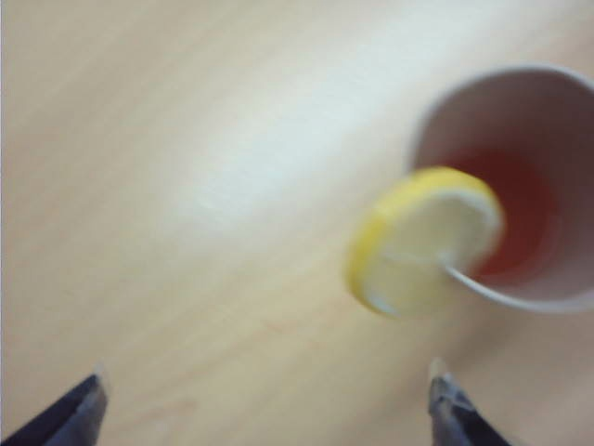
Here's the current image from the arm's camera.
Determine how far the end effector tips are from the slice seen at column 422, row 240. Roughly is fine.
0.06 meters
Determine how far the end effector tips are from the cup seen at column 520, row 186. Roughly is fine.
0.15 meters
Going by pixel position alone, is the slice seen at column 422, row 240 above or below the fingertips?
above
